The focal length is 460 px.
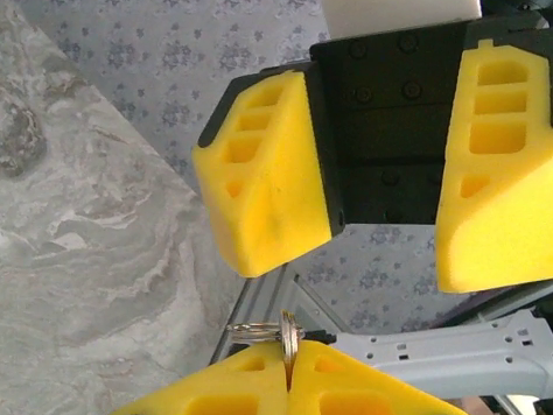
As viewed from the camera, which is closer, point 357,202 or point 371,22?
point 371,22

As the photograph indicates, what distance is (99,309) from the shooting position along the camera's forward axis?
451mm

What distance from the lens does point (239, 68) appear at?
0.645 m

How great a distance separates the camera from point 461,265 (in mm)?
83

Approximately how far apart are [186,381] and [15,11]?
0.678m

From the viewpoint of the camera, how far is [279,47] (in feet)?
2.035

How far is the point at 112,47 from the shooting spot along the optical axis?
0.669 metres

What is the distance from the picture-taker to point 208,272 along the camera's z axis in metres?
0.606

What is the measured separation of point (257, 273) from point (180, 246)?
0.500 meters

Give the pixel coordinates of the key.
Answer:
(286, 333)

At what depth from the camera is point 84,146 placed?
1.824 feet

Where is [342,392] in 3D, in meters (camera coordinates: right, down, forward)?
(0.010, 0.029, 0.071)

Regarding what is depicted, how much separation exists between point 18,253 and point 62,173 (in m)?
0.121

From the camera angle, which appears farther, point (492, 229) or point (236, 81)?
point (236, 81)

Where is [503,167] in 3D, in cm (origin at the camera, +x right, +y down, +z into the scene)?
(4.3, -0.8, 8.6)

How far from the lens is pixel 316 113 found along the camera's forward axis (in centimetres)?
14.9

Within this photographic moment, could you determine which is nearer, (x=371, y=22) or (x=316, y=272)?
(x=371, y=22)

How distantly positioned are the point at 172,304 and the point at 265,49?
0.359 meters
